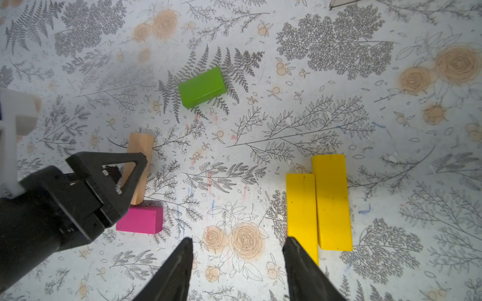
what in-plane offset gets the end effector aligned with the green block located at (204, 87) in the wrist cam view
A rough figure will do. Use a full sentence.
The alignment correction needed for the green block located at (204, 87) in the gripper frame is 2 inches left and 2 inches up.

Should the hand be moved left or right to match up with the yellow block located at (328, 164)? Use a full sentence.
In the photo, the yellow block located at (328, 164) is found to the right of the gripper.

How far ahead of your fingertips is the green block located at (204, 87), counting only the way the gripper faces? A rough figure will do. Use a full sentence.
Measured along the approach axis, the fingertips are short of the green block located at (204, 87) by 7 inches.

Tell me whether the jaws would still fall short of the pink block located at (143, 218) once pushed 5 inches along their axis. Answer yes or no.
no

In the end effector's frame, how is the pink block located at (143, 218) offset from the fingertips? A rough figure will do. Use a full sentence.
The TCP reaches the pink block located at (143, 218) after a tool-frame translation of 5 inches left, 3 inches down and 4 inches forward.

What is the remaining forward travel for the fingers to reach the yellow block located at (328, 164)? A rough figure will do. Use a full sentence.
Along the tool axis, the yellow block located at (328, 164) sits beyond the tool tip by 4 inches.

